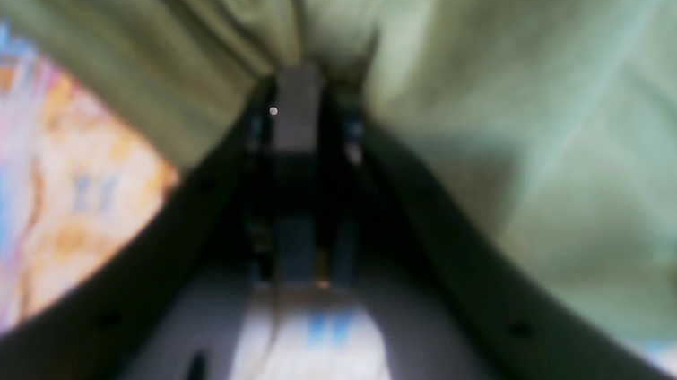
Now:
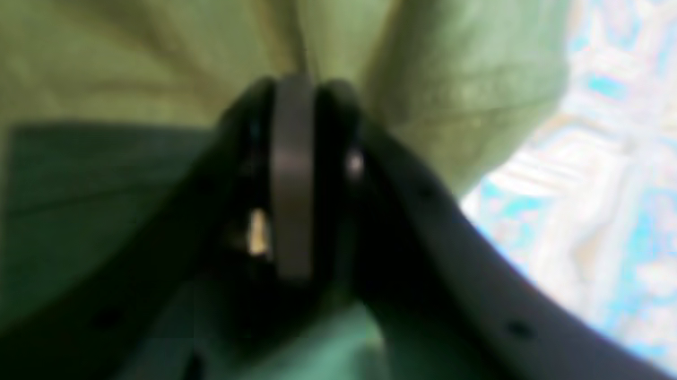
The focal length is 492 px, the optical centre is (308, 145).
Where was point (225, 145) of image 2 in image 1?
on the gripper
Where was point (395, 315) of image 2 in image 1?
on the gripper
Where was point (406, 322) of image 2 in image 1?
on the gripper
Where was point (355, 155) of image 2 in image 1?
on the gripper
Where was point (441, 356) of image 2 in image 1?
on the gripper
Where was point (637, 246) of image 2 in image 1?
out of view
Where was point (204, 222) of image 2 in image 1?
on the gripper
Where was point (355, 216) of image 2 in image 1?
on the gripper
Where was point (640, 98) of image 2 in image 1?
out of view
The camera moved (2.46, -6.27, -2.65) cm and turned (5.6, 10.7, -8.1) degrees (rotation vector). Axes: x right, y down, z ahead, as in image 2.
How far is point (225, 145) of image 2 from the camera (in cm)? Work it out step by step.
Same point in image 1: it moves with the camera, so can't triangulate
Depth by eye ≈ 9.2 cm
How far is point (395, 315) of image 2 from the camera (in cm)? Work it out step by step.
Same point in image 1: it moves with the camera, so can't triangulate
Depth by eye ≈ 8.1 cm
